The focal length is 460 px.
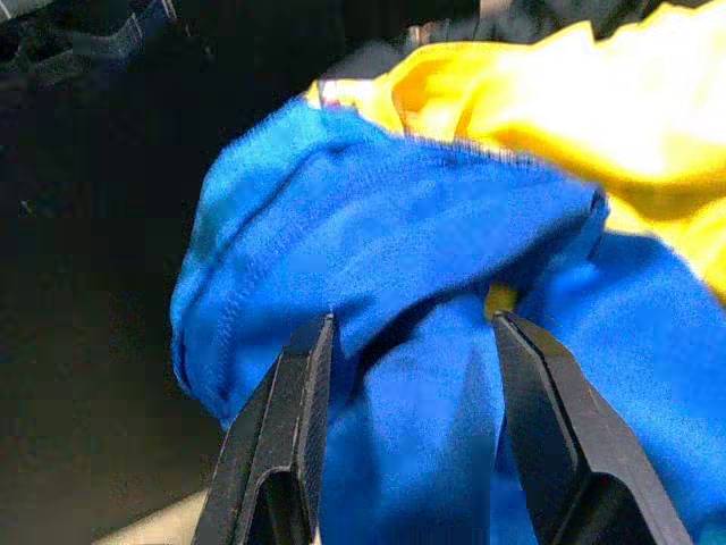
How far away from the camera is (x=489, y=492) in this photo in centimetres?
10.5

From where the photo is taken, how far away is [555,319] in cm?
12.8

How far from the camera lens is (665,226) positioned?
16.3cm

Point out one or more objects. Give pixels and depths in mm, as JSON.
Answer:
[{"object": "stitched hem", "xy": [231, 284], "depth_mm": 140}]

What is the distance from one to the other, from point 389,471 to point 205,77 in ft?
1.035

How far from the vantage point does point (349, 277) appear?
118 millimetres

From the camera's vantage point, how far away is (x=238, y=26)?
1.034 feet

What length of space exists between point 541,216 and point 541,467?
72 millimetres

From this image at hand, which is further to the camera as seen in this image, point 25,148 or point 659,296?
point 25,148

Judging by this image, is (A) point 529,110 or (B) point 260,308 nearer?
(B) point 260,308

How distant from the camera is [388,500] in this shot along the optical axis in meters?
0.107

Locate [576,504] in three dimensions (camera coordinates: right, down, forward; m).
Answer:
(0.034, 0.037, 0.071)

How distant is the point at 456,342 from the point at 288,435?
6.1 centimetres

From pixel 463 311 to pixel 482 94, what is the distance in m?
0.115

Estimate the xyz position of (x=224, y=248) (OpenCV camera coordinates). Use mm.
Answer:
(-45, -7, 150)

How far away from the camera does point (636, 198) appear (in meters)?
0.165

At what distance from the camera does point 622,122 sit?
162 mm

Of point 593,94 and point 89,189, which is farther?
point 89,189
